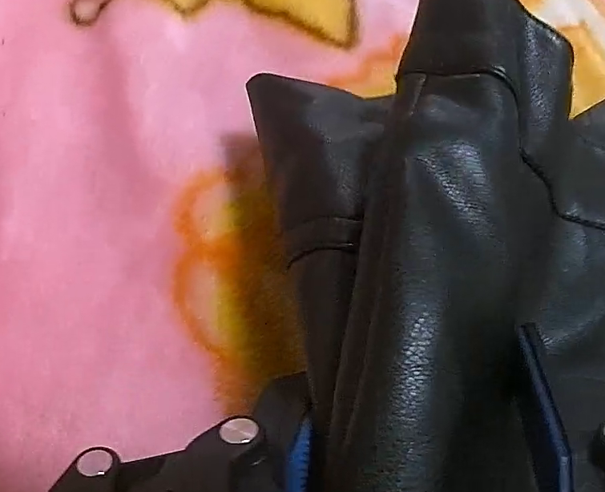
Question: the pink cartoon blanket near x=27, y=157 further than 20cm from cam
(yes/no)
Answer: no

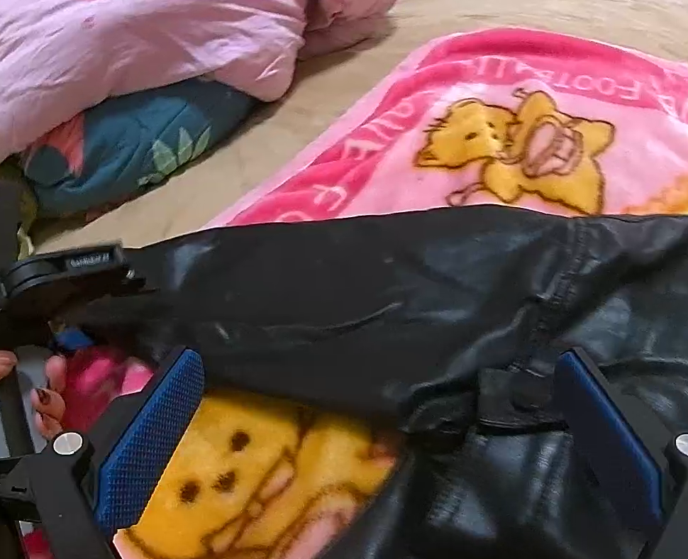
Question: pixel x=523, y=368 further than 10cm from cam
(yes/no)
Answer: yes

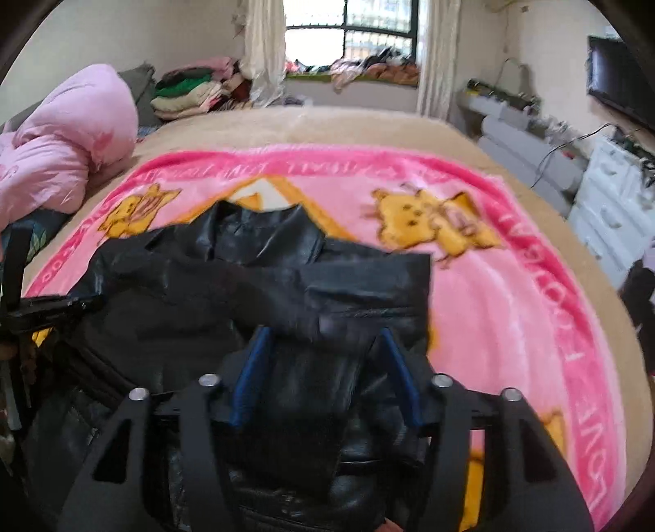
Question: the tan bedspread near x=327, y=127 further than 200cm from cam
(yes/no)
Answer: no

